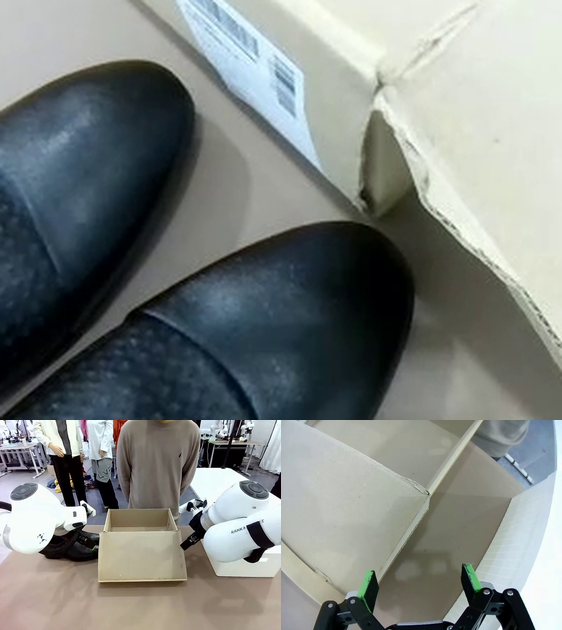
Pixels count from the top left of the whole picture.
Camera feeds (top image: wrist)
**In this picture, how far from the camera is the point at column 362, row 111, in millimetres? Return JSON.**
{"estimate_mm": 152}

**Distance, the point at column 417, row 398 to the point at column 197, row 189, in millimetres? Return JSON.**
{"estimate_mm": 105}

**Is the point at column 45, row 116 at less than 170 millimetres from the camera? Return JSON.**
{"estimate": false}

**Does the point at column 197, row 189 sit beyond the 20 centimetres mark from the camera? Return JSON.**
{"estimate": true}

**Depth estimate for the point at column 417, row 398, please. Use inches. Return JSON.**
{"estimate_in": 9.4}

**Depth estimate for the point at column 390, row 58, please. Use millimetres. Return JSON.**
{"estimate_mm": 138}

